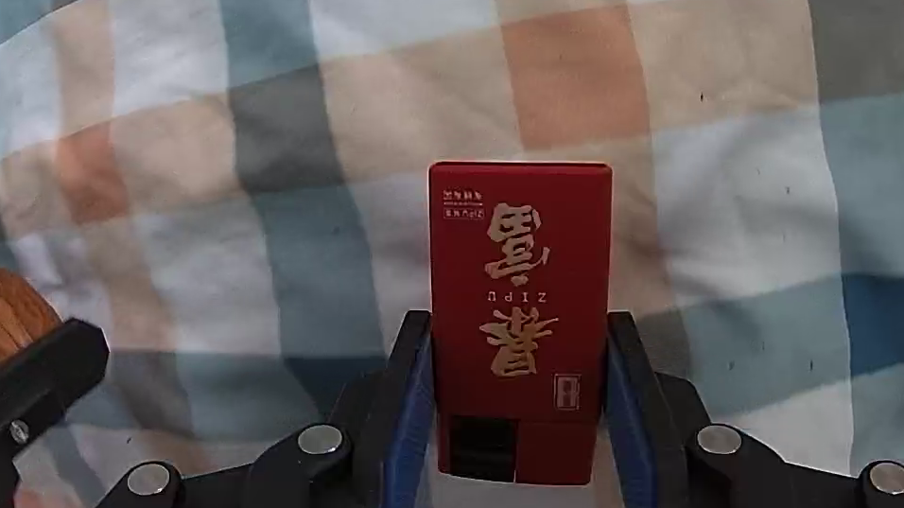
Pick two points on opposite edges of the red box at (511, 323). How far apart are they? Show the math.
Physical size ~ 3.3 cm
Endpoints: (433, 323), (605, 323)
Size in pixels = 605 - 433 = 172 px
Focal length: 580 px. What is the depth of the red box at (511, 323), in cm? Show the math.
Depth = focal length * physical size / size in pixels = 580 * 3.3 / 172 = 11.1 cm
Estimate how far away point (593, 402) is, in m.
0.107
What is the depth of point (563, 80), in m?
0.126
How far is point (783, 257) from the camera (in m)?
0.124
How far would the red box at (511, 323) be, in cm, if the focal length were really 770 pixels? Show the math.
Depth = focal length * physical size / size in pixels = 770 * 3.3 / 172 = 14.8 cm
